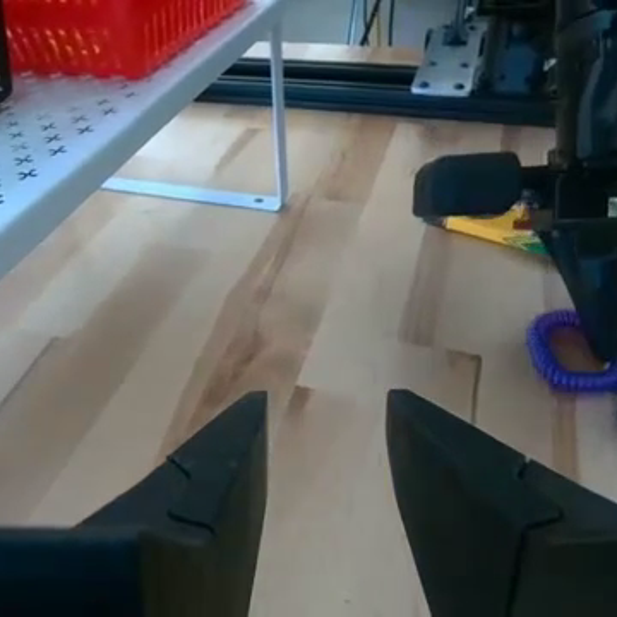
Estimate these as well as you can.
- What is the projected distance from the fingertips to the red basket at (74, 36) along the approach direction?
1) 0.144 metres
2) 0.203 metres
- 1) 0.144 metres
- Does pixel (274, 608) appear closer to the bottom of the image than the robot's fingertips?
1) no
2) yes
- 2) yes
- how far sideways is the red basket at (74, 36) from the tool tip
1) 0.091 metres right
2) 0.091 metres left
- 2) 0.091 metres left
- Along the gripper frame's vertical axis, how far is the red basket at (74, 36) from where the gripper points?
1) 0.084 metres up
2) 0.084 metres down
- 1) 0.084 metres up
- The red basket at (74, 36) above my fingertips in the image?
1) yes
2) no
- 1) yes
